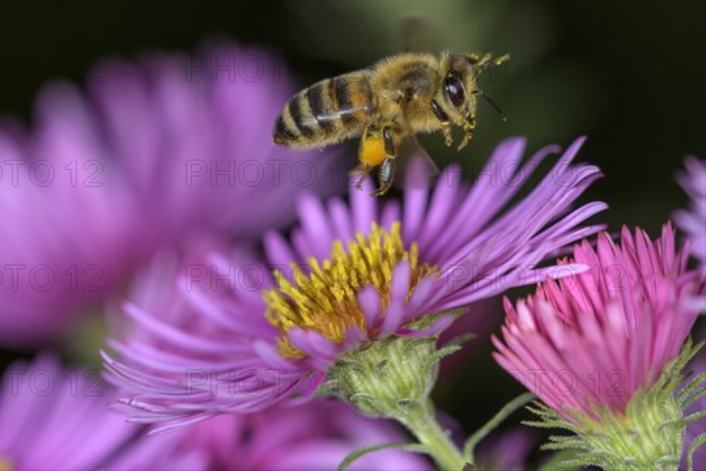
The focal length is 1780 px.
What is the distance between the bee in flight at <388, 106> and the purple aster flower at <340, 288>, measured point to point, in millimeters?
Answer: 15 mm
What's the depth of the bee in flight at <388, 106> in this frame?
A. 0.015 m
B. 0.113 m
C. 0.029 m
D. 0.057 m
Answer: B
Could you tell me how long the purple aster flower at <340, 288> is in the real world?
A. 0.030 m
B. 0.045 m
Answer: A
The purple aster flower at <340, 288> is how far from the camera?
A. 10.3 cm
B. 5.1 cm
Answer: A
